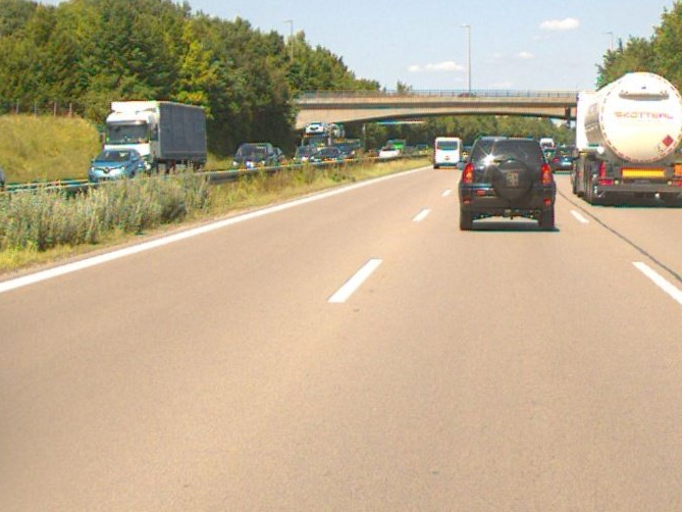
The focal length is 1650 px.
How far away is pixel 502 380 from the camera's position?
35.4 feet

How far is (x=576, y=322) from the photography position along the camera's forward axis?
14.4 meters

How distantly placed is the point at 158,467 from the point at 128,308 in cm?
767

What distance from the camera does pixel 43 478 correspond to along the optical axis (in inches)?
309

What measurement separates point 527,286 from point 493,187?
1037cm

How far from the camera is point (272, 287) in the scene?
18.0 metres

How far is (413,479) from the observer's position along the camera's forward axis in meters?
7.72

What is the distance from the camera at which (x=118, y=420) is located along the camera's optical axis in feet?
30.4

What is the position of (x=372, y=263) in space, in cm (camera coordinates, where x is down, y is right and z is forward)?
(9, 41, 2154)

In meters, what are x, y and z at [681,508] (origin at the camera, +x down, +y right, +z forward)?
(1.02, 1.44, 6.96)

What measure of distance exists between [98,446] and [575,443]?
8.00 feet

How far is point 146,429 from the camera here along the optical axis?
899 cm

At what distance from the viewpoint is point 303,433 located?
9.01 m

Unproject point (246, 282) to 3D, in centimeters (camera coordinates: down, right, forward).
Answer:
(27, -105, 1873)

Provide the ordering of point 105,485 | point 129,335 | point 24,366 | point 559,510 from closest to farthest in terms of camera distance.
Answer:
point 559,510, point 105,485, point 24,366, point 129,335

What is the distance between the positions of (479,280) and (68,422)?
10.0 metres

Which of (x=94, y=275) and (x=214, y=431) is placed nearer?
(x=214, y=431)

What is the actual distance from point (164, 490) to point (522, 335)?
6.29 m

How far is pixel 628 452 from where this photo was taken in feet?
27.2

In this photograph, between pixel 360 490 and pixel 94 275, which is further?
pixel 94 275

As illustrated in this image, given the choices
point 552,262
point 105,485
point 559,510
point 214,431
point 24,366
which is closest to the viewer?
point 559,510

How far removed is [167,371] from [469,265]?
34.2 feet

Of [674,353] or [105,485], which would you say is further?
[674,353]
